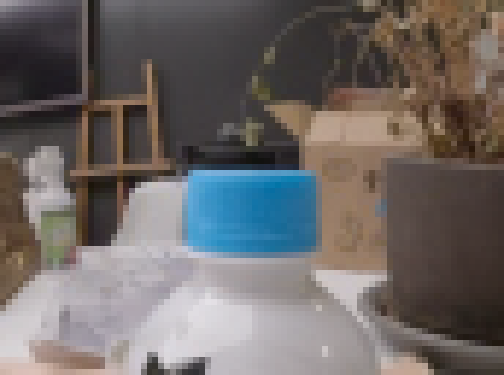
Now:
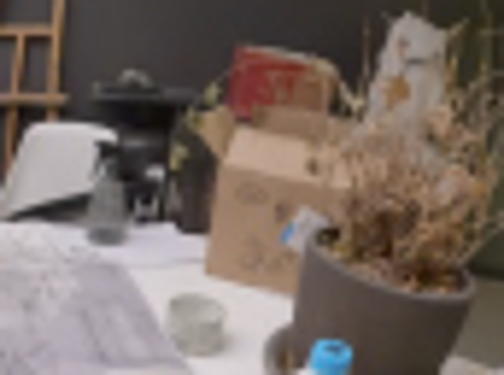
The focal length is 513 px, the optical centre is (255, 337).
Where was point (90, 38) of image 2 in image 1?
[186, 104]
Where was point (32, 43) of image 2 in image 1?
[129, 115]
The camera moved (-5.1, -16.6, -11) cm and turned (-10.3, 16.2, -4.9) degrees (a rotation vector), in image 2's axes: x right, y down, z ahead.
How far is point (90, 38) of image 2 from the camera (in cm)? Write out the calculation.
Match in image 1: (186, 104)
Lens distortion: too large to triangulate
Estimated depth ≈ 201.8 cm
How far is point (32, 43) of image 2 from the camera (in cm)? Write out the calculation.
Match in image 1: (129, 115)
Lens distortion: too large to triangulate
Estimated depth ≈ 195.3 cm
